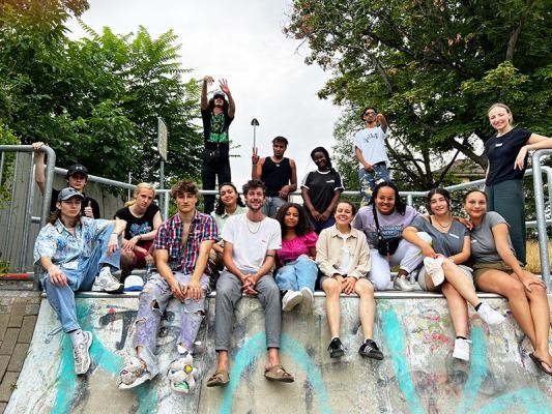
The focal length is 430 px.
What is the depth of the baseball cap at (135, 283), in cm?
418.8
